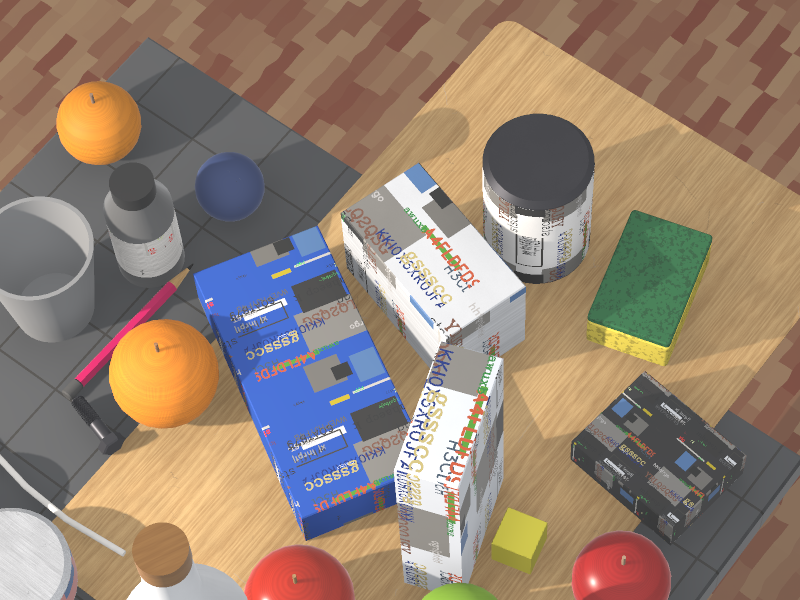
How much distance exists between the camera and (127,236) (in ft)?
5.347

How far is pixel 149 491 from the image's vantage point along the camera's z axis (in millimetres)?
1618

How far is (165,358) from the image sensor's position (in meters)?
1.589

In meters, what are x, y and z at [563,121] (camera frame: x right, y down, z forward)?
(0.108, -0.118, 1.613)

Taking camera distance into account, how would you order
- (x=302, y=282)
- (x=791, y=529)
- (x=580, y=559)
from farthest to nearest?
(x=791, y=529) > (x=302, y=282) > (x=580, y=559)

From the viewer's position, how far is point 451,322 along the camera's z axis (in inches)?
62.26

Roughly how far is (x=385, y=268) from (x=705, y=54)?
116.5cm

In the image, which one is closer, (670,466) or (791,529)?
(670,466)

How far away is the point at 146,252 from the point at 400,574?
0.917 ft

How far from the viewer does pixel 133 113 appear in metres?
1.712

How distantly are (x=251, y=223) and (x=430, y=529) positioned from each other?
32.4cm

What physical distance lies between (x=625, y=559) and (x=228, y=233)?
0.388 m

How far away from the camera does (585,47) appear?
2.699 meters

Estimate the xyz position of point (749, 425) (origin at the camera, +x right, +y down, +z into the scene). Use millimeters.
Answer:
(233, 84, 1627)

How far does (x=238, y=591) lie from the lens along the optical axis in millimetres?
1377

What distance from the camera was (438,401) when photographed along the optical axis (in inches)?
56.78

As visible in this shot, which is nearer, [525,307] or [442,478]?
[442,478]

